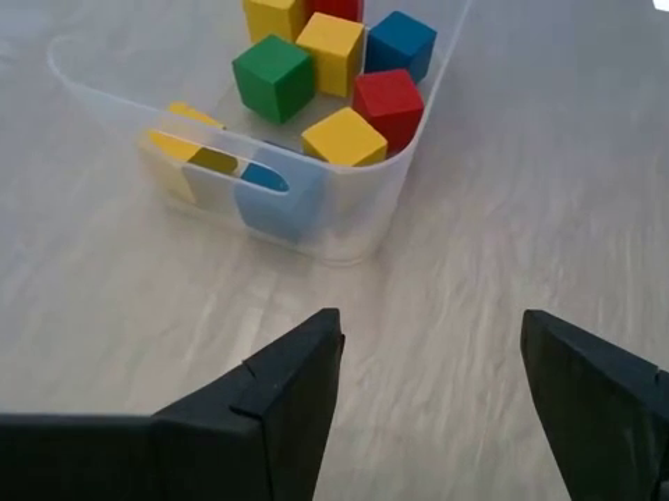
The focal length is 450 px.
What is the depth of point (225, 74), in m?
0.273
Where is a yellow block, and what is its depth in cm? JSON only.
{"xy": [340, 139], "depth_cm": 20.8}
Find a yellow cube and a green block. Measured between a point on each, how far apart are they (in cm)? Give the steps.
Yellow cube: at (332, 39), depth ≈ 24.3 cm
Green block: at (272, 68), depth ≈ 22.8 cm
Difference in the image plane ≈ 3.6 cm
Depth difference = 24.3 - 22.8 = 1.5 cm
Straight-line distance = √(difference in the image plane² + depth difference²) = √(3.6² + 1.5²) = 3.9 cm
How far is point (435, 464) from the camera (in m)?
0.178
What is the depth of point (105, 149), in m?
0.239
